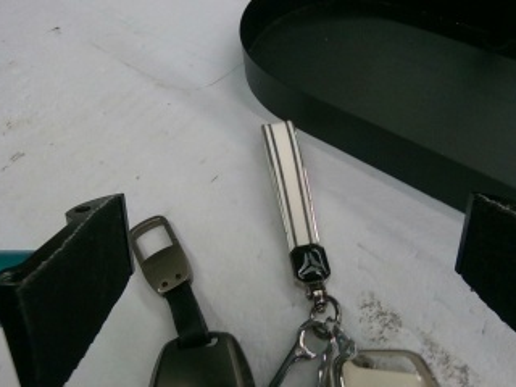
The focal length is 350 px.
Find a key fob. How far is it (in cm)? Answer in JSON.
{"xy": [212, 365], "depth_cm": 12.5}
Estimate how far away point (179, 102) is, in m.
0.231
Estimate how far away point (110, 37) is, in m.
0.278
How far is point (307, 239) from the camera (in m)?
0.163
